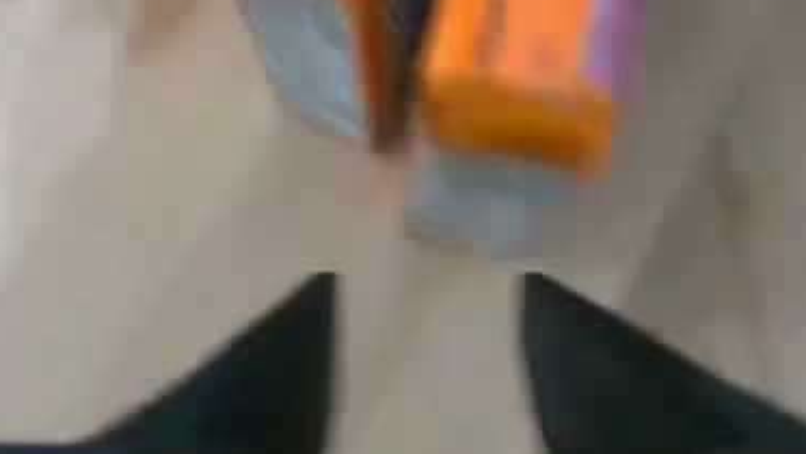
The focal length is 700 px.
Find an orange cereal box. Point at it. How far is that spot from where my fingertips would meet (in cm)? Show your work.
Where the fingertips would meet: at (438, 308), depth: about 11.0 cm
Orange cereal box: at (534, 37), depth: about 13.9 cm
Ahead = object depth - fingertip depth = 13.9 - 11.0 = 2.9 cm
Right of the fingertips: about 2.2 cm
Down from the fingertips: about -4.8 cm
Total distance = sqrt(ahead^2 + right^2 + down^2) = sqrt(2.9^2 + 2.2^2 + (-4.8)^2) = 6.0 cm
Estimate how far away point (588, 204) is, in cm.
25.7
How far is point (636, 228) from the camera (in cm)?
25.4
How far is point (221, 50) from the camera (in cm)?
28.0
